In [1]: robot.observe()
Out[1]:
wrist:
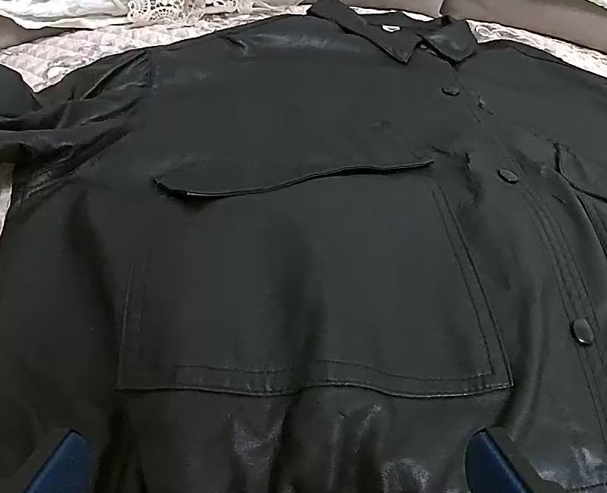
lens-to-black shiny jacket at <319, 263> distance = 21.1 centimeters.
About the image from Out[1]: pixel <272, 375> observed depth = 17.6 centimeters.
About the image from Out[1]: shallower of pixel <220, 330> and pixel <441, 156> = Pixel <220, 330>.
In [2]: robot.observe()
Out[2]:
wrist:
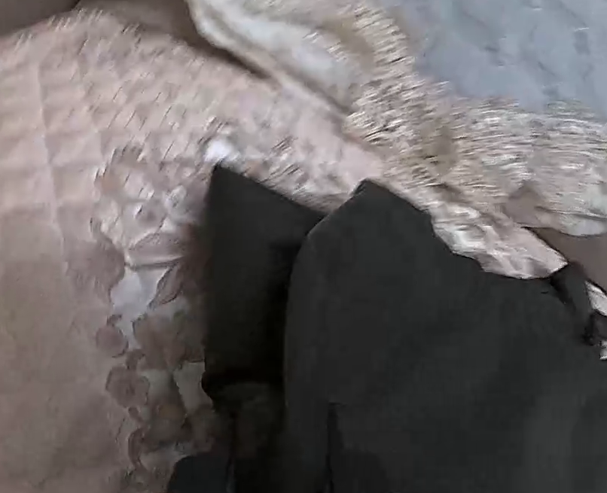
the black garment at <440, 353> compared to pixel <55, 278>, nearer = Pixel <55, 278>.
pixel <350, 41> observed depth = 35.1 centimeters.
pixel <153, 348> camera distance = 17.1 centimeters.
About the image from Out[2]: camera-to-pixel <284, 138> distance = 32.8 centimeters.
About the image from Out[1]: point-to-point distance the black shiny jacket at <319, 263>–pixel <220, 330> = 5.5 centimeters.
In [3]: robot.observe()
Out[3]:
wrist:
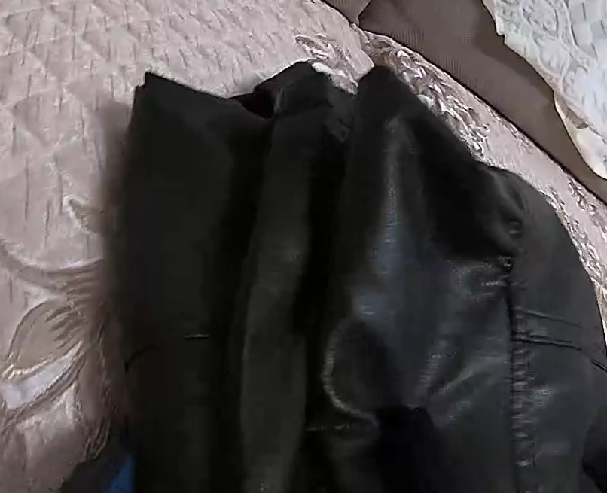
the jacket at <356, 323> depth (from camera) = 10.1 centimeters.
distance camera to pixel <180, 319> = 10.6 centimeters.
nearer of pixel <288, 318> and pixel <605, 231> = Pixel <288, 318>.
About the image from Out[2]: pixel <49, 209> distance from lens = 19.2 centimeters.
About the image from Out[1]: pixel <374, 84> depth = 38.8 centimeters.
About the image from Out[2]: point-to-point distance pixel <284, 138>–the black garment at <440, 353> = 19.5 centimeters.
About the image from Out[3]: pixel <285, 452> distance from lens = 9.1 centimeters.
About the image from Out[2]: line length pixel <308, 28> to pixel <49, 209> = 25.7 centimeters.
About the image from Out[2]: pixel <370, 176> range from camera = 34.5 centimeters.
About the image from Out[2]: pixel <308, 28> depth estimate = 35.2 centimeters.
